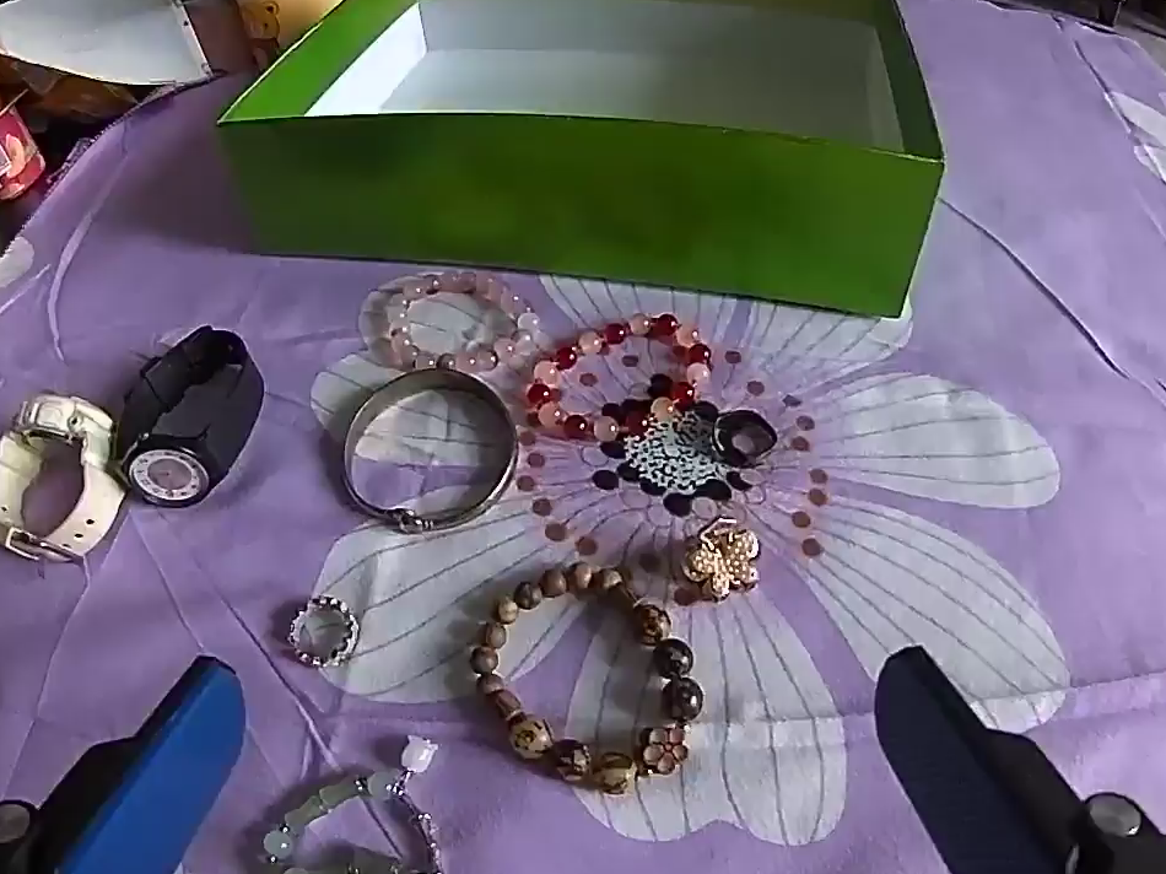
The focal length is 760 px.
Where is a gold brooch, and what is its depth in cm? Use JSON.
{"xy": [721, 562], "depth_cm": 20.6}
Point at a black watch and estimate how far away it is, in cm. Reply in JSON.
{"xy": [195, 446], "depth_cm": 23.2}
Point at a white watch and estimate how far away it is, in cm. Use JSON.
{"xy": [53, 417], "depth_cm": 22.7}
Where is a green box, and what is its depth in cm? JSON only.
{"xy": [638, 63], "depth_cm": 39.6}
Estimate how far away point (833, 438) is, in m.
0.242
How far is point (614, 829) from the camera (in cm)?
17.7
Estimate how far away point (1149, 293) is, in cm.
27.2
